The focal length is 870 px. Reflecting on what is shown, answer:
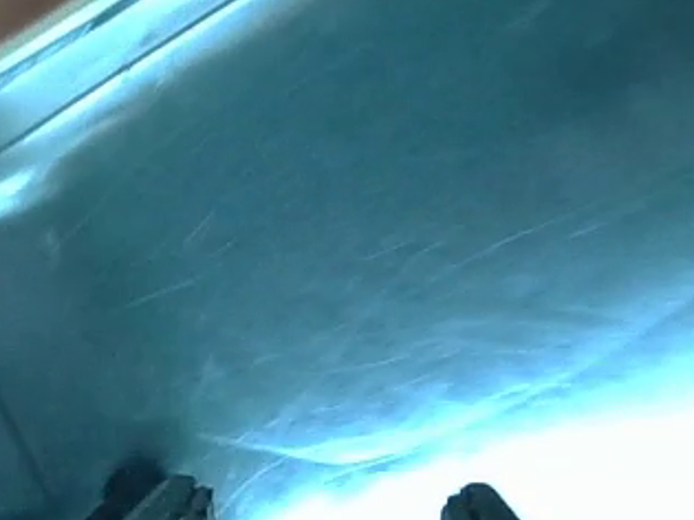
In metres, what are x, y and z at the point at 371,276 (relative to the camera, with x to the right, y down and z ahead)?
(0.005, 0.003, 0.187)

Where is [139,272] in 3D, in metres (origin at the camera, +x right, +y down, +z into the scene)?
(-0.048, 0.003, 0.201)

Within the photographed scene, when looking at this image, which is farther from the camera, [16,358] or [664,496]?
[16,358]

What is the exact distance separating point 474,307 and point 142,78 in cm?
8.9

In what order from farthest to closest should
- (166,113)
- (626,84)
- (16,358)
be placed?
(16,358) → (166,113) → (626,84)

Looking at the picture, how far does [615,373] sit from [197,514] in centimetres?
11.7

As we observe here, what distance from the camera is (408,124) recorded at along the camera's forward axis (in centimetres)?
17.9

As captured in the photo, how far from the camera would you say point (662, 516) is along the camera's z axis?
17.7 cm

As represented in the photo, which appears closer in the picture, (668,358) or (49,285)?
(668,358)

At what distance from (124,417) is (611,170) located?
0.126 meters

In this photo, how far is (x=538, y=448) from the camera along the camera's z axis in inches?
7.24

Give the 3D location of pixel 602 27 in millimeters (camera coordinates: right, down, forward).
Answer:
(49, -45, 166)

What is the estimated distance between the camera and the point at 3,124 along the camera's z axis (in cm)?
18.8

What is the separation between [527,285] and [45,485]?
13.1 centimetres

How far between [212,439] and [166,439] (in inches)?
0.48

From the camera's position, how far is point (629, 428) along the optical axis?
176 mm

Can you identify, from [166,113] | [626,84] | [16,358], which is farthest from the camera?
[16,358]

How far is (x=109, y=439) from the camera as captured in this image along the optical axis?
0.212 meters

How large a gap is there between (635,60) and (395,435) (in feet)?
0.305

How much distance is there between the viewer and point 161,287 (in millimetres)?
201

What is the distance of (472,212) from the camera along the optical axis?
17.9 cm

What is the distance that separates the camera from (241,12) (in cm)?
18.2

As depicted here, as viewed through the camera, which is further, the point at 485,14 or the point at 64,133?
the point at 64,133
